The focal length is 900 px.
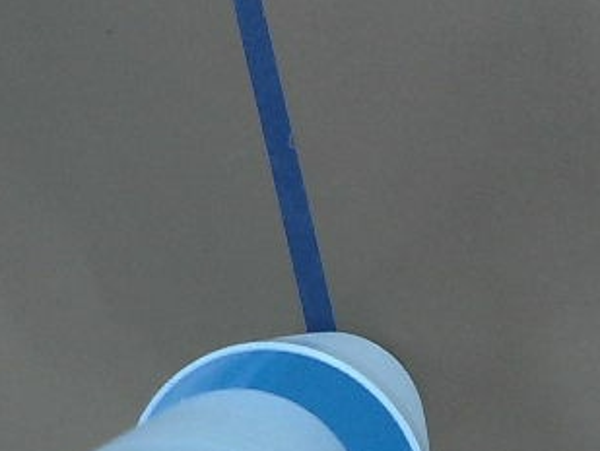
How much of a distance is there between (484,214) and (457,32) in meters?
0.06

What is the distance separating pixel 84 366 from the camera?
32.2cm

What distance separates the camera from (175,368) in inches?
12.34

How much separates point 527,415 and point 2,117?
208mm

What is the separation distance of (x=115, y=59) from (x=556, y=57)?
15.0 cm

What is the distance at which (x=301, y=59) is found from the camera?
0.30m

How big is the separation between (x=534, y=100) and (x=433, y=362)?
9.0 cm

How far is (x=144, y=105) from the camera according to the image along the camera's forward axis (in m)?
0.31

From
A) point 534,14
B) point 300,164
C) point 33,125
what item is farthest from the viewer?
point 33,125

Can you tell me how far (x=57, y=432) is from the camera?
0.33 metres

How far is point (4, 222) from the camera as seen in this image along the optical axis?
0.33m

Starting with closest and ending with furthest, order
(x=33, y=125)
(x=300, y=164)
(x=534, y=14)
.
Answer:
1. (x=534, y=14)
2. (x=300, y=164)
3. (x=33, y=125)

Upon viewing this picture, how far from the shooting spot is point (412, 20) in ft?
0.95

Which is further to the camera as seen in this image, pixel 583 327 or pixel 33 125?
pixel 33 125

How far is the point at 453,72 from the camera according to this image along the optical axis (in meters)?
0.29

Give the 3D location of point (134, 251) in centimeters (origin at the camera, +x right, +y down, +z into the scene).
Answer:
(-5.8, 0.9, 31.5)

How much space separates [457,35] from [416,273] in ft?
0.26

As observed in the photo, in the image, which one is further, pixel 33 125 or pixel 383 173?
pixel 33 125

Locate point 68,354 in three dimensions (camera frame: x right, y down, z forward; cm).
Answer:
(-8.2, 4.5, 32.3)

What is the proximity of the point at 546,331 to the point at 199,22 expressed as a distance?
0.505 feet

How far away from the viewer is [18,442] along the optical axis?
0.33 m

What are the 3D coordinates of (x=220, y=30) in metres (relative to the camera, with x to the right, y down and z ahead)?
(-0.027, -0.067, 0.304)

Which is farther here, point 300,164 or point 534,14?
point 300,164
